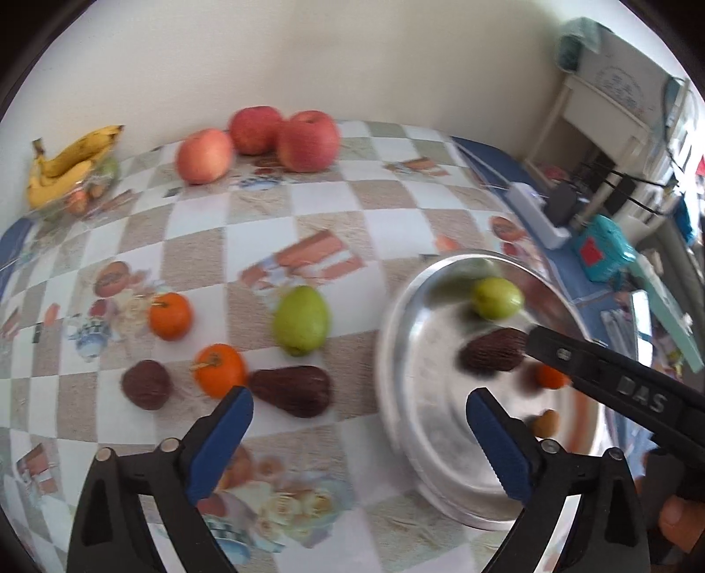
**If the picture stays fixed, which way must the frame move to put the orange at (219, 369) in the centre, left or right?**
Left.

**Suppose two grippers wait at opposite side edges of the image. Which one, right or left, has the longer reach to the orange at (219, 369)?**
Right.

